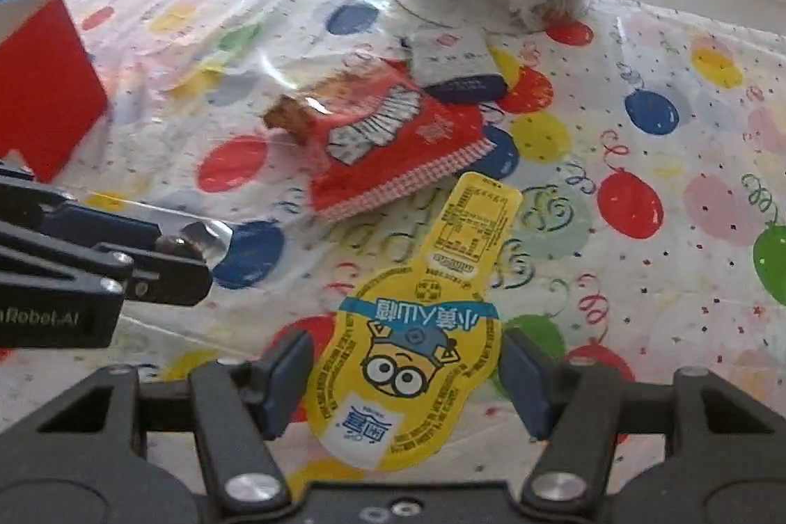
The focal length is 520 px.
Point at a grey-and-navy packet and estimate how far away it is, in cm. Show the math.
Pixel: (454, 65)
Edge pixels: (410, 66), (496, 66)
Size in pixels = 496 − 410 = 86 px
Real size ≈ 5.8 cm
Distance from the camera = focal length × real size / size in pixels = 520 × 5.8 / 86 = 35.1 cm
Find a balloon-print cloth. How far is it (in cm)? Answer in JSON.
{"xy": [732, 133], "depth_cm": 30.7}
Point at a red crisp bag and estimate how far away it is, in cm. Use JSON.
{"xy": [385, 144], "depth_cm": 27.0}
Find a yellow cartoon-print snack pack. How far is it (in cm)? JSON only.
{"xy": [411, 349], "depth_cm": 14.2}
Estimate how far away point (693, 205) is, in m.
0.269
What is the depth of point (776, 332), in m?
0.213
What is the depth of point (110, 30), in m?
0.458
